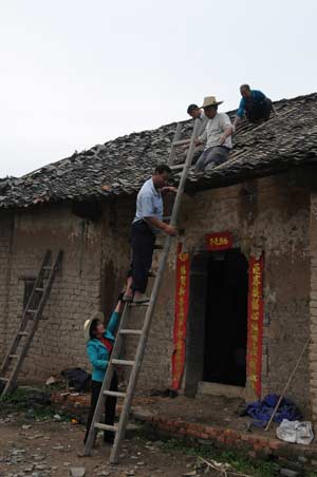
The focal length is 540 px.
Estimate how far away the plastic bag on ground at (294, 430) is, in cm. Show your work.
Edges: (276, 430), (313, 434)
True size ~ 37.9 cm
Size in the image = sqrt((313 - 276)**2 + (434 - 430)**2) = 37 px
Depth = focal length * true size / size in the image = 540 * 37.9 / 37 = 553.1 cm
